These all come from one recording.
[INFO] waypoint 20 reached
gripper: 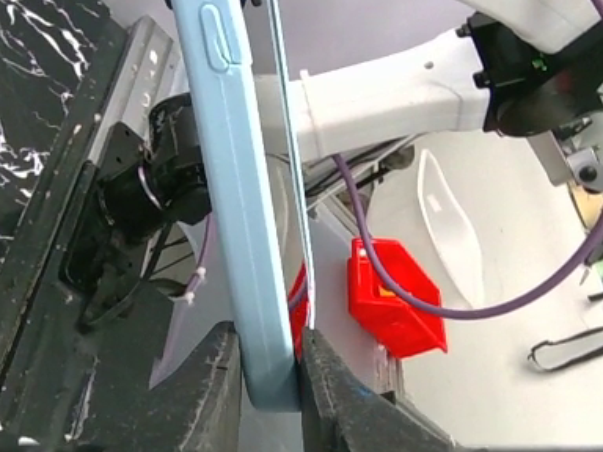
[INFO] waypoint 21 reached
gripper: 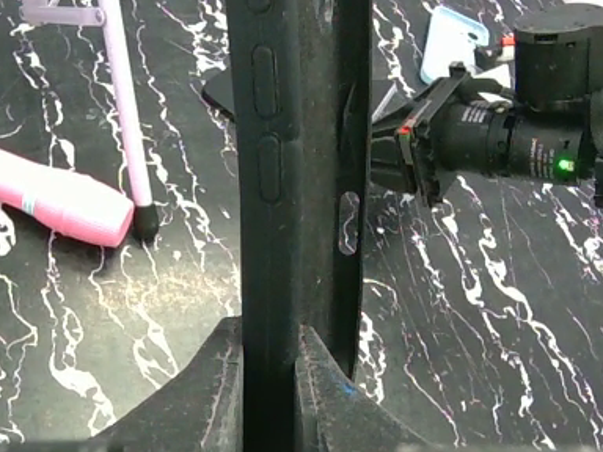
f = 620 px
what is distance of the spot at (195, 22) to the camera 62.3 centimeters.
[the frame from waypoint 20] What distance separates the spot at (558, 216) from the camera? 265.0 centimeters.
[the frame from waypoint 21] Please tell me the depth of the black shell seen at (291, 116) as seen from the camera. 10.5 centimeters.
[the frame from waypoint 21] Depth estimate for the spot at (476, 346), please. 52.2 centimeters.
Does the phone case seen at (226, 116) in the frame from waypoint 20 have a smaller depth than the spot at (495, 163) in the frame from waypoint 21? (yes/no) Yes.
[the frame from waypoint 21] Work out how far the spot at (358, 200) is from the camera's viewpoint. 17.8 centimeters.
